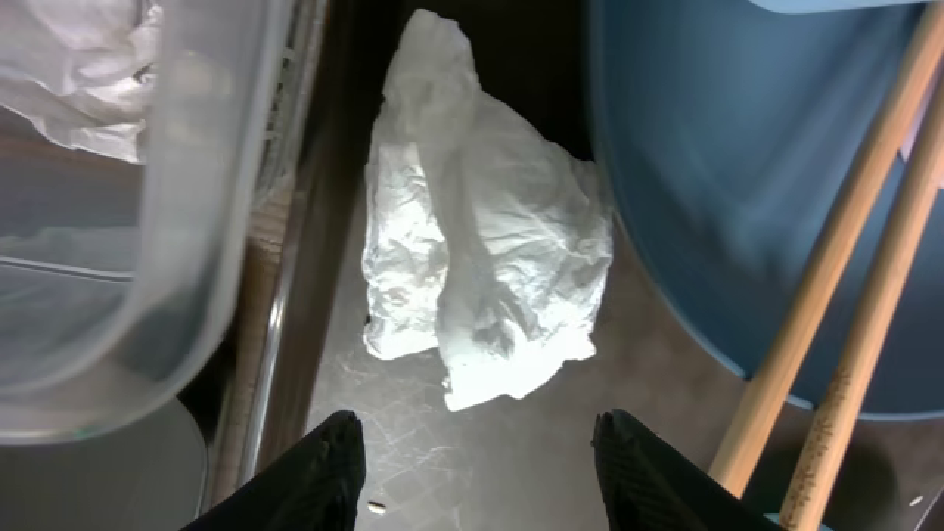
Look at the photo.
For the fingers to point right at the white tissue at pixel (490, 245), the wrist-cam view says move up.
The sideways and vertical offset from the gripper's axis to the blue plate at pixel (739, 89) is 8.0 cm right and 5.7 cm up.
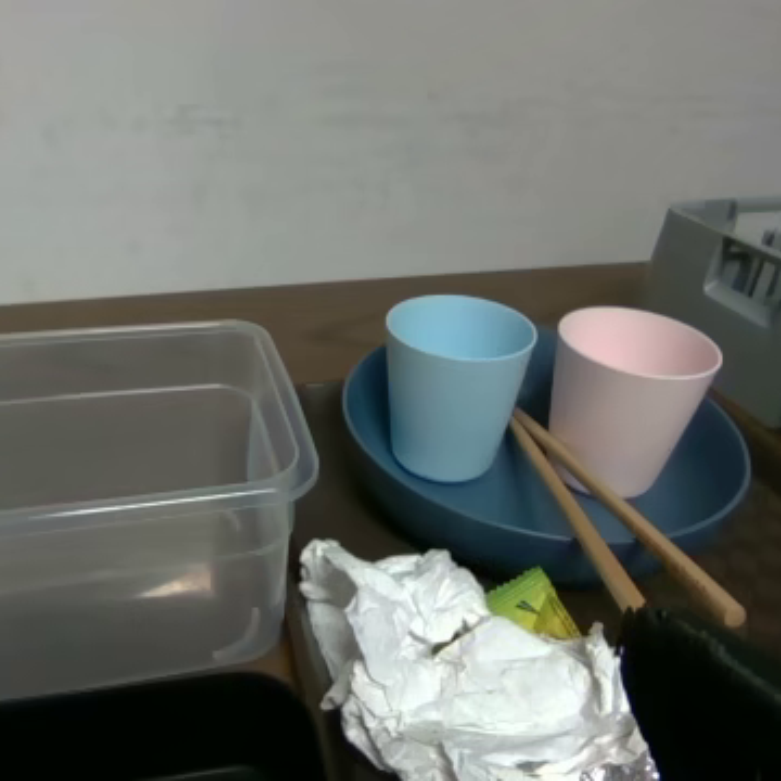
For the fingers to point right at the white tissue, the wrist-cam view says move down.
